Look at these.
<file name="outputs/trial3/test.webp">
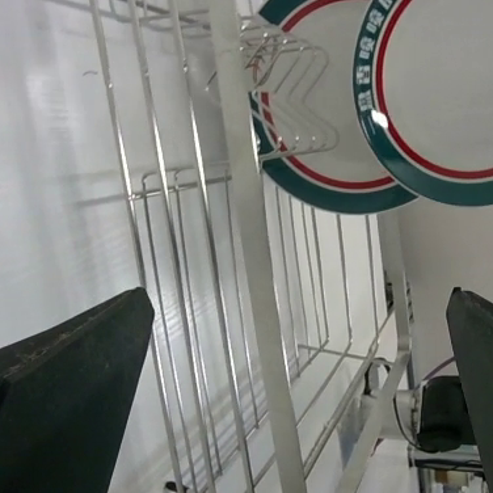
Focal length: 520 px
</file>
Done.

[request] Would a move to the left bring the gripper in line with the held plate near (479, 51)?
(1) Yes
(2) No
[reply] 2
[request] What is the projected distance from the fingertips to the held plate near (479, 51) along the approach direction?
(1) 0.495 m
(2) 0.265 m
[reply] 2
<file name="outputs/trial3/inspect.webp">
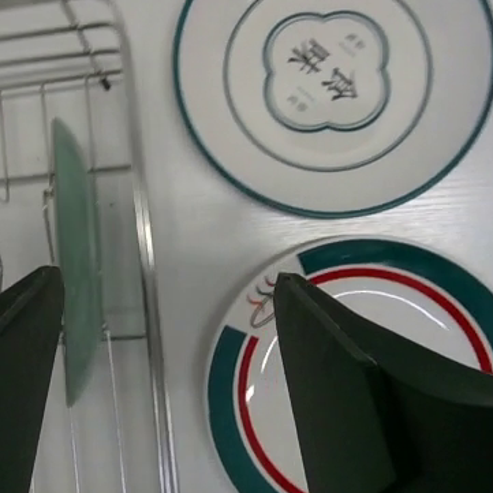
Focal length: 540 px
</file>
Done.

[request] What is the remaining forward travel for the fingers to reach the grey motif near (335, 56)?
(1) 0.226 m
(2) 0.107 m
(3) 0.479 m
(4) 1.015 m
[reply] 1
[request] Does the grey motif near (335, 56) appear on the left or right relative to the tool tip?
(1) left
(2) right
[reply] 2
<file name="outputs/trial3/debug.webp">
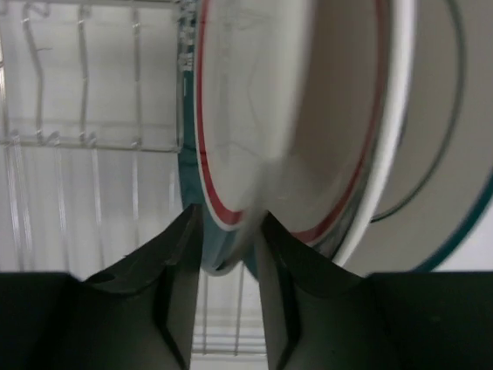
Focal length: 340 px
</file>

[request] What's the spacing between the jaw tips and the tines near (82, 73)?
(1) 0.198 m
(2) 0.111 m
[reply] 1
